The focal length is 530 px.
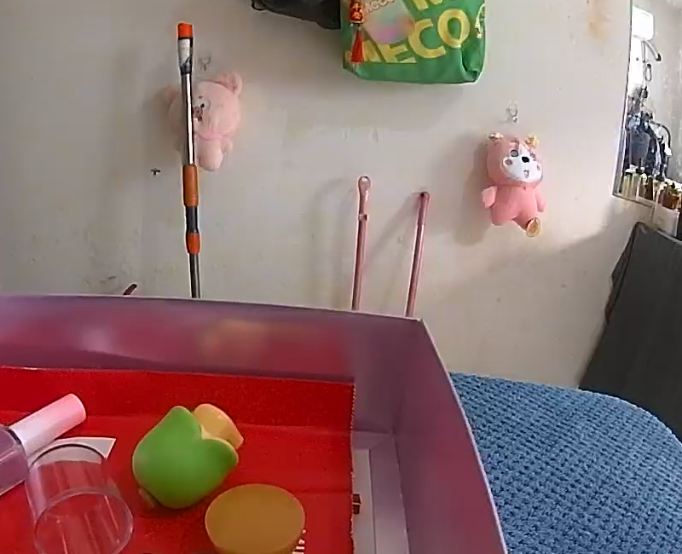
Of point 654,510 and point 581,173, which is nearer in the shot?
point 654,510

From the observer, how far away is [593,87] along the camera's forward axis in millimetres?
1256

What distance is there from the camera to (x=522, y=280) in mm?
1403

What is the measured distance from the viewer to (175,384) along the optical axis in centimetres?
25.3

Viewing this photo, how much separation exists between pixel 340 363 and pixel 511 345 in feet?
4.279

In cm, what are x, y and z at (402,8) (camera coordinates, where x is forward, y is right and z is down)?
(103.9, 15.4, -59.4)

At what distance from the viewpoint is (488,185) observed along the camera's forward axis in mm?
1320

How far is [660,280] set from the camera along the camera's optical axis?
1.188 metres

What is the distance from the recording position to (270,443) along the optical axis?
0.245 metres

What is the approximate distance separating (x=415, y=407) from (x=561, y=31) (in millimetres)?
1348

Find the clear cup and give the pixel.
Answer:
(81,508)

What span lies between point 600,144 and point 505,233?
0.392 meters

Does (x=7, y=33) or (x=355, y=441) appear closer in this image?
(x=355, y=441)

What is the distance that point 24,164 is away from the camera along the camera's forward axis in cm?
124.3

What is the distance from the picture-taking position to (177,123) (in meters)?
1.245

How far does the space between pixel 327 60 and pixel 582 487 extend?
1.169 metres

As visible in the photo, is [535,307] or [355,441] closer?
[355,441]

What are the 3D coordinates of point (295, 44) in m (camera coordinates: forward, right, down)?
(1.200, -0.085, -0.578)
